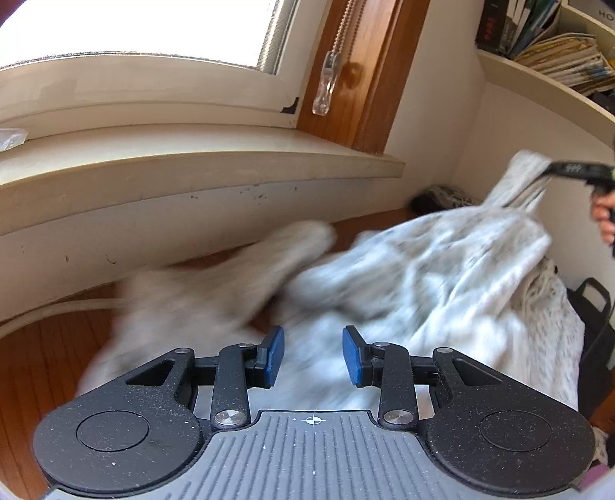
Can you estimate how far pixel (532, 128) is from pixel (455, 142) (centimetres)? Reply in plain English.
Just about 29.0cm.

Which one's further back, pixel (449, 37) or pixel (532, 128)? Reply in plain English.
Pixel (532, 128) lies farther out.

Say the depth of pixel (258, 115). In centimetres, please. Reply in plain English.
About 33.3cm.

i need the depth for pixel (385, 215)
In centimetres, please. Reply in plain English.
Roughly 52.4cm from the viewpoint.

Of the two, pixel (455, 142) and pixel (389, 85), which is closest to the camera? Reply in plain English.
Pixel (389, 85) is nearer the lens.

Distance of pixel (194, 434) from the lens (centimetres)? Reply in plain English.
Pixel (194, 434) sits about 5.1cm away.

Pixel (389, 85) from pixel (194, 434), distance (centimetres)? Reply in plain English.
39.6cm

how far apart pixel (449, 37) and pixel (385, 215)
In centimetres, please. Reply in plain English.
They're about 40.8cm apart.

